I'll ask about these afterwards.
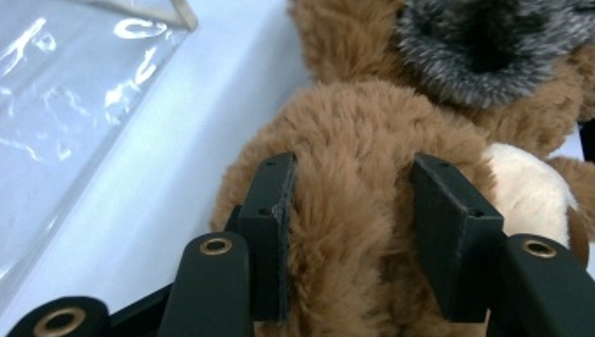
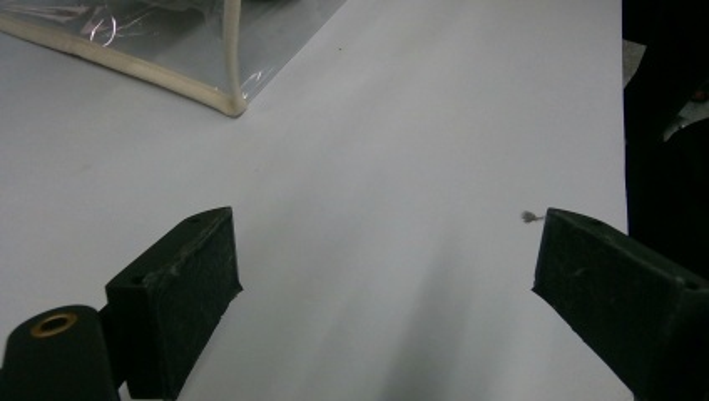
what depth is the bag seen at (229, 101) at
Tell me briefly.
The camera depth at the bag seen at (229, 101) is 0.205m.
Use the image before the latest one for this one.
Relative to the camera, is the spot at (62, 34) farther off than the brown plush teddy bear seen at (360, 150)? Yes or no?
Yes.
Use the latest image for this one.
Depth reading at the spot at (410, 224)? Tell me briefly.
The camera depth at the spot at (410, 224) is 0.175m.
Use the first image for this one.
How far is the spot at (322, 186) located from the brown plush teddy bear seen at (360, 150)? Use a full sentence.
The distance from the spot at (322, 186) to the brown plush teddy bear seen at (360, 150) is 0.020m.
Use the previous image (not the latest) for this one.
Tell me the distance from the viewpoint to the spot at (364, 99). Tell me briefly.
From the lens, the spot at (364, 99) is about 0.133m away.
